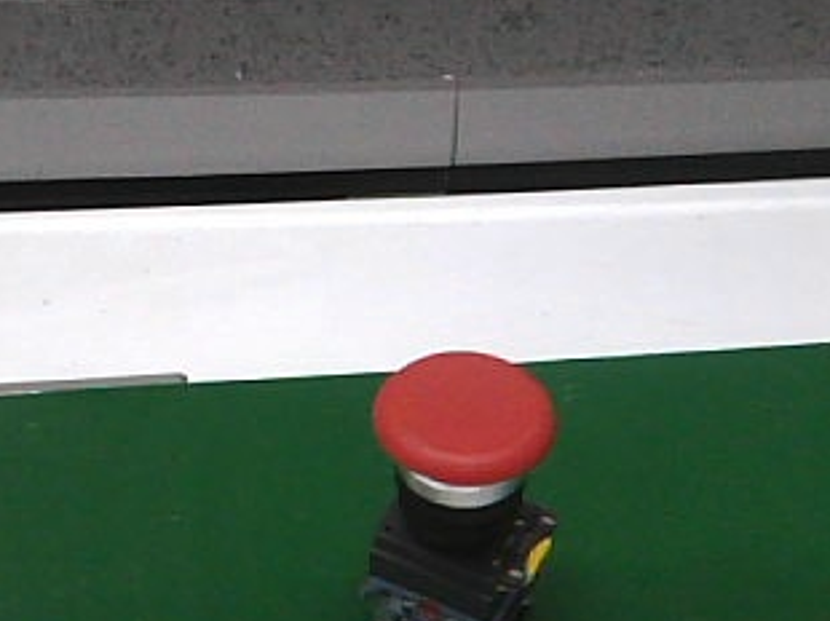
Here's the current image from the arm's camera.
Q1. What's the grasp width for the red button at pixel (461, 416)?
A. 71 mm
B. 39 mm
C. 12 mm
D. 21 mm
A1. B. 39 mm

Q2. From this vantage point, how far off is the red button at pixel (461, 416)?
A. 277 mm
B. 886 mm
C. 495 mm
A2. A. 277 mm

